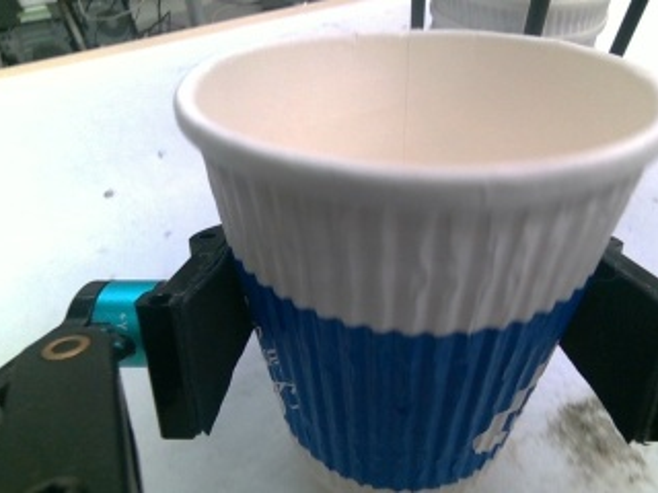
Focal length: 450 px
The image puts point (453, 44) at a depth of 9.2 cm.
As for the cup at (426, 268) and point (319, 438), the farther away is point (319, 438).
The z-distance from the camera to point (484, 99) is 9.1 cm.
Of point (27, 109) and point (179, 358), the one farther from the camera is point (27, 109).
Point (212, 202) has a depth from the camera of 19.6 cm.
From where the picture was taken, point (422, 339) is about 6.0 cm away.
